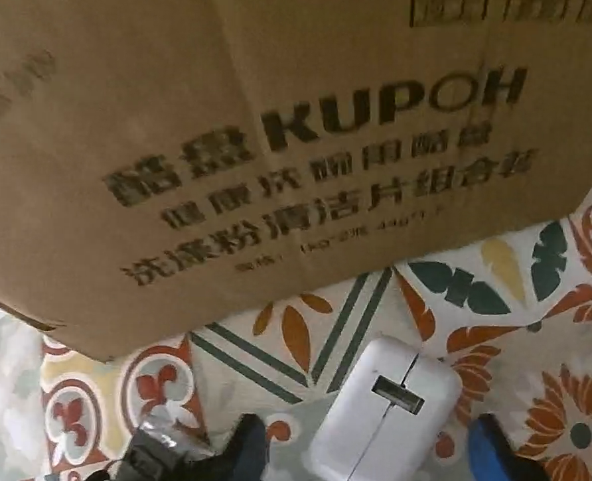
(1) depth of the surface at x=99, y=174
Measure in centimeters. Digits only.
Solution: 8.6
(2) How far does the surface at x=511, y=123 lie from the point of view of this shot, in centimeters? Digits only.
Solution: 10.2
(3) Give me the depth of the surface at x=319, y=215. Measure in centimeters. Digits only.
Solution: 12.1
(4) What is the depth value of the surface at x=585, y=363, in centimeters? Digits only.
Solution: 12.6
(5) How far apart, point to point, are the surface at x=319, y=215 and the surface at x=547, y=79, in centimeters? Digits only.
Solution: 7.6
(6) Tell me the distance between the surface at x=289, y=283 and the surface at x=511, y=123. Measure in centimeters. Digits only.
Solution: 9.6
(7) What is the distance between the surface at x=99, y=174 and the surface at x=43, y=331, measured point to point, in centimeters? Digits only.
Solution: 8.1
